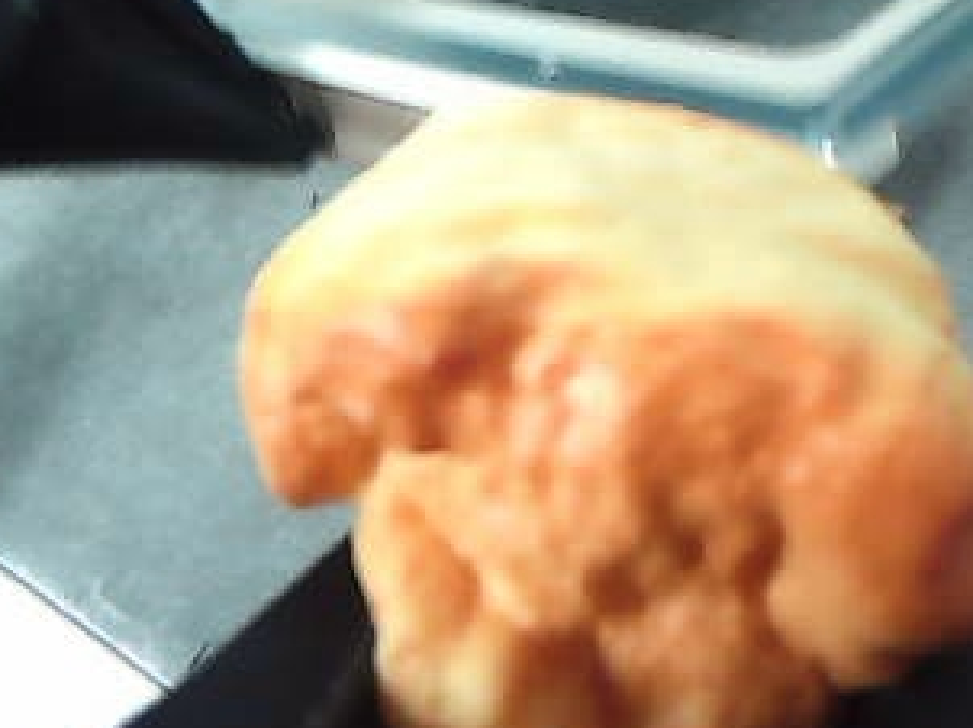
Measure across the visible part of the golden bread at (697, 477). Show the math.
True size: about 3.8 cm
Edges: (375, 630), (963, 352)
Size in the image = sqrt((963 - 375)^2 + (630 - 352)^2) = 650 px
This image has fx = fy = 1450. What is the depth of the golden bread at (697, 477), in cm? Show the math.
Distance from the camera = focal length * true size / size in the image = 1450 * 3.8 / 650 = 8.5 cm
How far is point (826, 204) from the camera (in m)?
0.098
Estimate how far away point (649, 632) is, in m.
0.080
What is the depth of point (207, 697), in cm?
8.3
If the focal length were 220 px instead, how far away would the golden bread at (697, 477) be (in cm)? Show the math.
Distance from the camera = focal length * true size / size in the image = 220 * 3.8 / 650 = 1.3 cm
